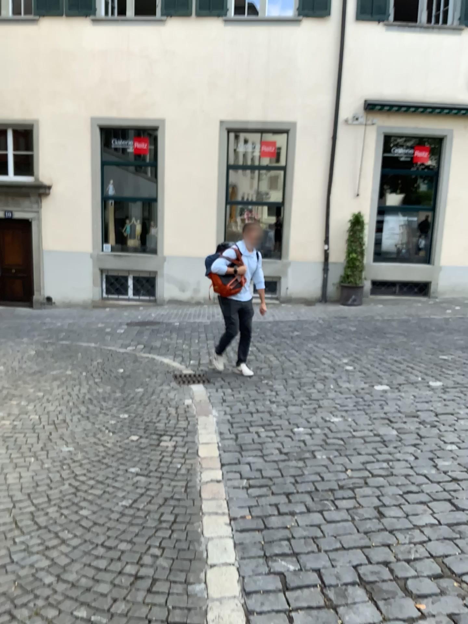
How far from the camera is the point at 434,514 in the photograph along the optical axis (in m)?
2.75

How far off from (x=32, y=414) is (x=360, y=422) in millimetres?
2705

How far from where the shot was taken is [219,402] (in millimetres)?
4848

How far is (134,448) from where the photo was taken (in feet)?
12.2

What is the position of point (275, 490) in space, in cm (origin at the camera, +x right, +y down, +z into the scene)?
(24, 106, 308)

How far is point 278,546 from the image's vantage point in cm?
248

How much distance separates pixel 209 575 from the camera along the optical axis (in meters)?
2.27

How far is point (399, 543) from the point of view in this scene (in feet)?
8.17

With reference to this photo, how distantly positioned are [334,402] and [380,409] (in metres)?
0.44

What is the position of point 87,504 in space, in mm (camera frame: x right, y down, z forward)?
(-814, 1075, 2895)

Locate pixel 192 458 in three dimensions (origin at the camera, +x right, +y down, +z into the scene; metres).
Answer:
(-0.29, 1.01, 3.58)

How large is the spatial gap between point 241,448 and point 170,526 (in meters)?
1.13

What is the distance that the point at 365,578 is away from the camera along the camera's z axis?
2234 mm

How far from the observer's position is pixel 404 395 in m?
4.91

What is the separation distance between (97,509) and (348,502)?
4.52ft

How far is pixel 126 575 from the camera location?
2268 mm
